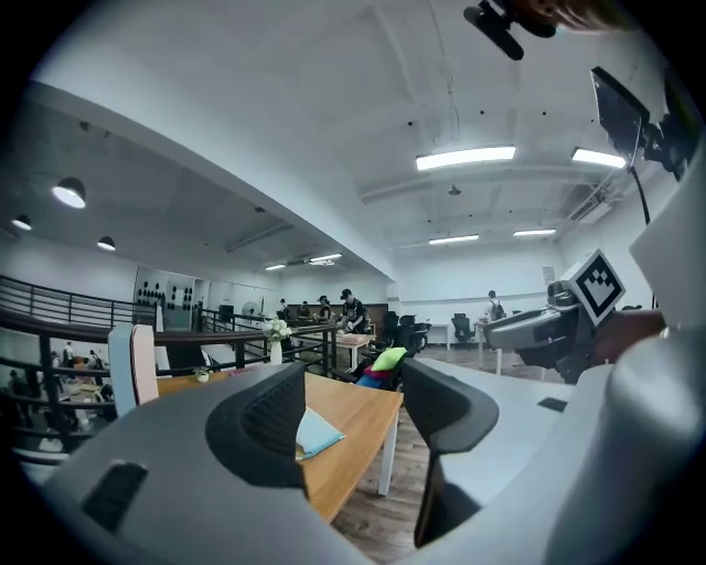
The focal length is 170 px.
Query: Please report the distance between the lens and the surface at <452, 200>.
Result: 3.14 m.
Query: Given 0.23 m, is the surface at <352, 429> nearer the camera than that? Reply YES or NO.
Result: NO.
Query: Camera distance of the surface at <455, 212>?
Result: 3.55 m.
Query: What's the z-distance of the surface at <375, 129> from the camera?
Result: 1.85 m.
Query: Depth-wise, how much farther is the surface at <236, 257> than the surface at <355, 214>?
Result: 2.19 m.
Query: Find the depth of the surface at <480, 224>.
Result: 3.64 m.
Query: I want to know how far the surface at <352, 429> is from the surface at <455, 212>.
Result: 4.51 m.
